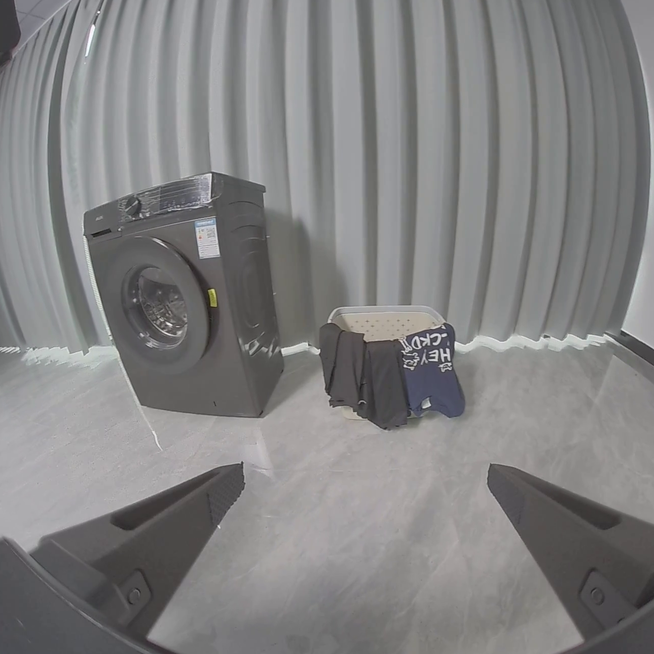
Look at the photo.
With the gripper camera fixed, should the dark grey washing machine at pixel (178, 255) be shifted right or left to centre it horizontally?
right
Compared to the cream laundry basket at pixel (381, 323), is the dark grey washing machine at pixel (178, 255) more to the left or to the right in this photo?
left
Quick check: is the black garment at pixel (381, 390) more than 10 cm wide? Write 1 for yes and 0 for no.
1
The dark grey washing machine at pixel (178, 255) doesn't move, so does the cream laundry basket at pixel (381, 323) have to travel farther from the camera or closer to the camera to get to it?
closer
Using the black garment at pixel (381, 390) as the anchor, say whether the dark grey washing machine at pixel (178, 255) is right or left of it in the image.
left
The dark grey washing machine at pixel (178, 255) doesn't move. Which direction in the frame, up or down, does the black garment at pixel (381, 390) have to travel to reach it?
up
